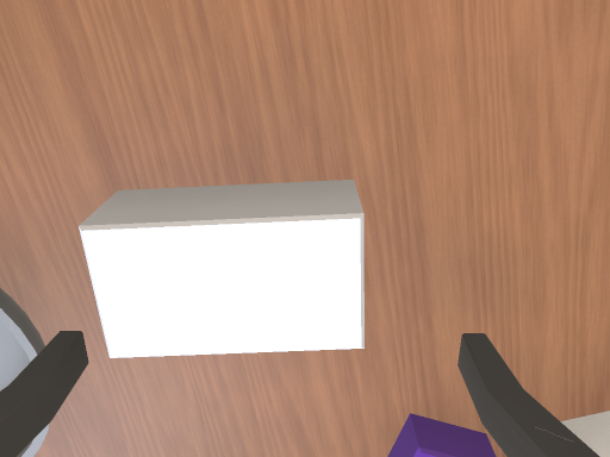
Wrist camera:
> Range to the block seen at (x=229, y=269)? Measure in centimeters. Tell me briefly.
The depth is 13.4 centimeters.
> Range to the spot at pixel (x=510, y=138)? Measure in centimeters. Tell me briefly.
The depth is 15.2 centimeters.
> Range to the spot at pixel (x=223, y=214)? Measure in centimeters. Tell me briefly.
The depth is 13.3 centimeters.
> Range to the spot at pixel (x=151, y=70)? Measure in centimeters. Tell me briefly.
The depth is 14.5 centimeters.
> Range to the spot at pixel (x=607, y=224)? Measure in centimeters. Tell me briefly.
The depth is 16.2 centimeters.
